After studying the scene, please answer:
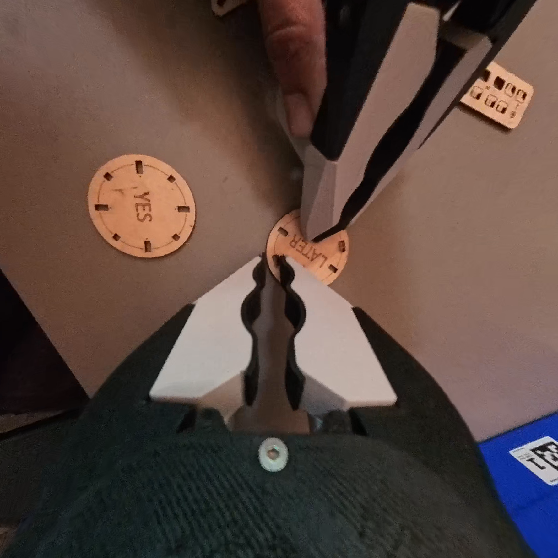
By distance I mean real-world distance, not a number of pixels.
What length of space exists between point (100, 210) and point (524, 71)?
0.261 metres

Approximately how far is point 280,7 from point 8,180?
144 mm

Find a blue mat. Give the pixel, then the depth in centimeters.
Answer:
(534,500), 18.3 centimeters

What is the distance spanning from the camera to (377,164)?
4.57 inches

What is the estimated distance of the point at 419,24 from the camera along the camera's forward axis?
2.56 inches

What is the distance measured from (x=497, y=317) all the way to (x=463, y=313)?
0.033m

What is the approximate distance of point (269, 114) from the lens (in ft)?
0.449

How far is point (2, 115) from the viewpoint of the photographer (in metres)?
0.115

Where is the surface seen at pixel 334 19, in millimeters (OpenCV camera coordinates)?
(14, -64, 63)

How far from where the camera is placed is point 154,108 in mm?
126

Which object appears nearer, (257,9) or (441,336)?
(257,9)

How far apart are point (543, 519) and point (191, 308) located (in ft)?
0.883

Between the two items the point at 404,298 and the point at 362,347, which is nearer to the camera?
the point at 362,347

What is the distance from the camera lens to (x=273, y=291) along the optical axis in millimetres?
162

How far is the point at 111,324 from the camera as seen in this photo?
5.80 inches

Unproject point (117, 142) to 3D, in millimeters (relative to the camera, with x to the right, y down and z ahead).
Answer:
(-82, -69, 127)

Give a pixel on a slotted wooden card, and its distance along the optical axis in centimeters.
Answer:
(498,97), 15.6 centimeters

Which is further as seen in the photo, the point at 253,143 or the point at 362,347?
the point at 253,143

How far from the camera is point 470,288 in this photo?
7.49 inches
